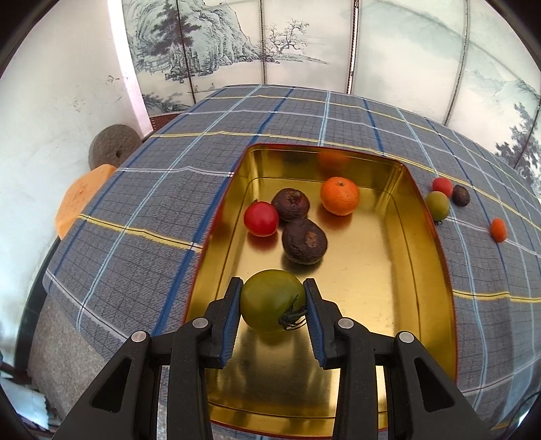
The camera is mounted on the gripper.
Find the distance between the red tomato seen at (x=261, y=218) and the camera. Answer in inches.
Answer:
7.0 inches.
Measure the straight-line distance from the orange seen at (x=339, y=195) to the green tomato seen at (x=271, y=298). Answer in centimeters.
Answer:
12.7 centimeters.
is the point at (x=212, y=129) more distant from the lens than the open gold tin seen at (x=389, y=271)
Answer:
Yes.
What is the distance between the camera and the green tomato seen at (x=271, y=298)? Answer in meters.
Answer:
0.097 meters.
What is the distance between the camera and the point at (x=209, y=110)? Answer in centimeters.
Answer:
41.2 centimeters.
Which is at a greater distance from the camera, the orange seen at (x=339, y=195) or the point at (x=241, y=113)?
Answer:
The point at (x=241, y=113).
